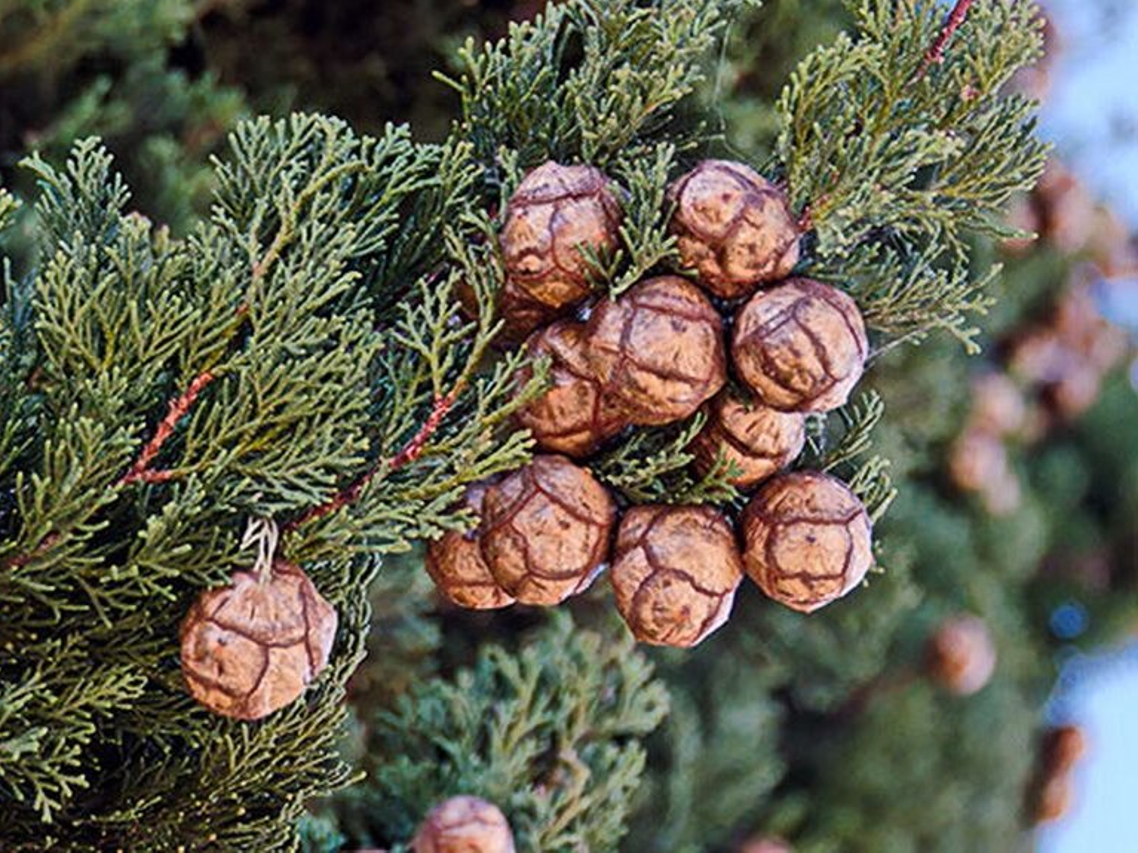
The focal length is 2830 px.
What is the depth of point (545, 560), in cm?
53.6
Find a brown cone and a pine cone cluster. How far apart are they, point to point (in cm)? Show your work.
Brown cone: at (255, 643), depth: about 52.4 cm
Pine cone cluster: at (659, 389), depth: about 52.5 cm
Offset in the image plane: about 8.8 cm
Depth offset = 52.5 - 52.4 = 0.1 cm
Distance = sqrt(offset in the image plane^2 + depth offset^2) = sqrt(8.8^2 + 0.1^2) = 8.8 cm
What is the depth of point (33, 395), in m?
0.56
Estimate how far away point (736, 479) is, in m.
0.54
